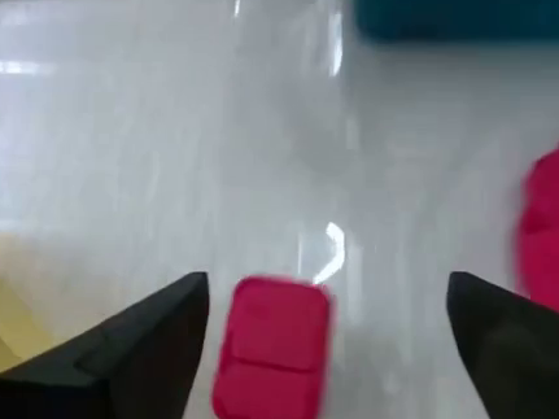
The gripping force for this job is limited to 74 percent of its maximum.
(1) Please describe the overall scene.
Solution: The view shows a pale, glossy surface with bright reflections, with two dark gripper fingers entering from the lower left and right. A red, roughly rectangular object lies near the bottom between the fingers, and another red object with a curved edge is partly visible at the right. Part of a dark teal object appears at the upper right, and something yellow is at the lower left edge.
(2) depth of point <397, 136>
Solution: 322 millimetres
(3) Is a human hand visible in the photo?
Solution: No, there is no human hand visible in the photo.
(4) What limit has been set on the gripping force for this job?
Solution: The gripping force is limited to 74 percent of its maximum.
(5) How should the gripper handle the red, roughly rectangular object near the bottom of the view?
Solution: The gripper should align its fingers with opposite sides of the object and close gently, as its material and firmness are not apparent.
